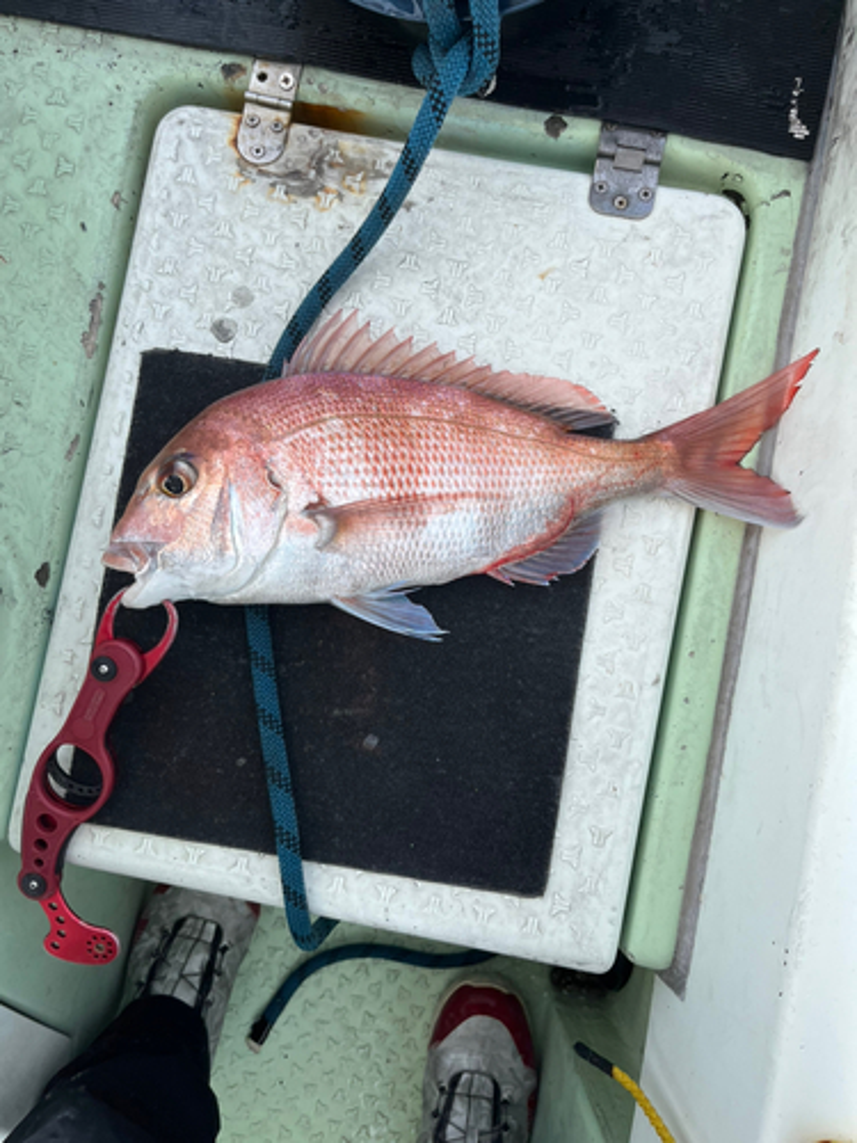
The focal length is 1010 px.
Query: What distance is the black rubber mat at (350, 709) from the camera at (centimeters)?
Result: 72.1 centimeters
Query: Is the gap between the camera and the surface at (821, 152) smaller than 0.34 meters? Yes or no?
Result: no
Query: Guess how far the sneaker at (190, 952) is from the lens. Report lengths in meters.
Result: 0.902 meters
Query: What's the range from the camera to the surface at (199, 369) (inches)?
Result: 28.6 inches
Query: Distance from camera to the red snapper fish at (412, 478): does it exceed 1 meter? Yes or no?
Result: no
